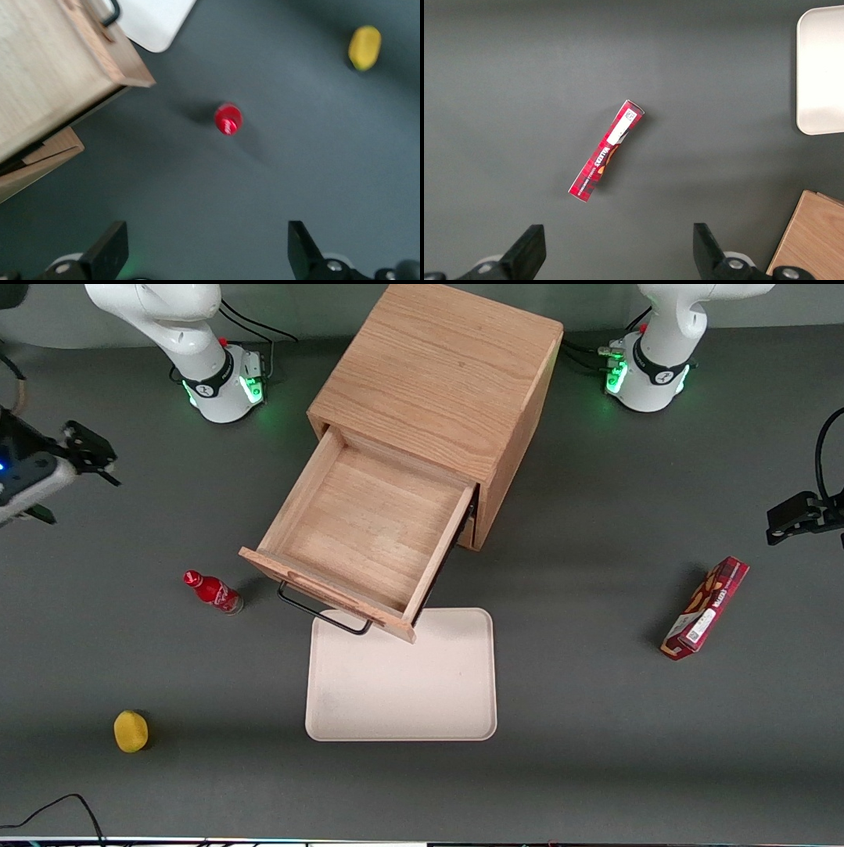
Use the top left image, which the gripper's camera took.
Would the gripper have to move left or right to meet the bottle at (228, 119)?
Right
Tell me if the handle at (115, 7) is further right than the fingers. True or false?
False
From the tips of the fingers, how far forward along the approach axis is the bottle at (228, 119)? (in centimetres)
30.7 centimetres
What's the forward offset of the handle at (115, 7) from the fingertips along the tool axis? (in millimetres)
210 millimetres
